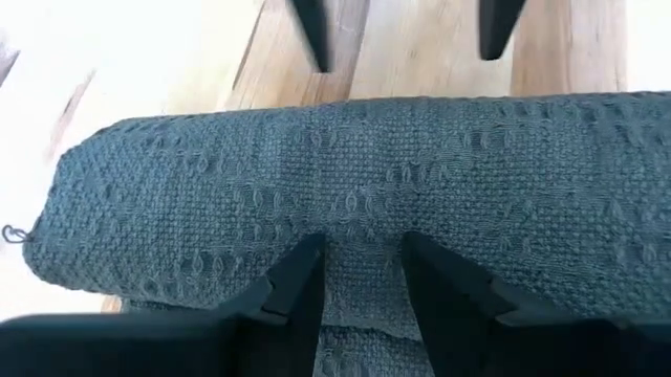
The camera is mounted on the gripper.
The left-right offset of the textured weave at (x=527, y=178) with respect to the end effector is 1.9 in right.
